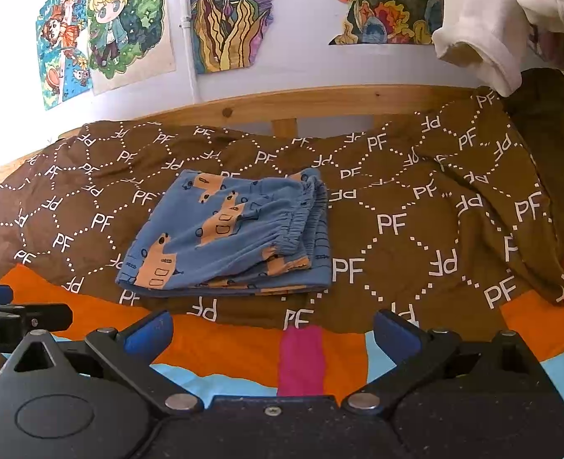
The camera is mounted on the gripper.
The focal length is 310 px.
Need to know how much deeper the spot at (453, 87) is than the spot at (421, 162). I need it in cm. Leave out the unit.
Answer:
6.3
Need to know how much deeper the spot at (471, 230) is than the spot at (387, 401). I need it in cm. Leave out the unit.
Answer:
20.4
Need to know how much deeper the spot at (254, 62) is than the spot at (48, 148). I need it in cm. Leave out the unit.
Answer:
12.3
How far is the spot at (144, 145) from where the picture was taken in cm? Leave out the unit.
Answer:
51.8
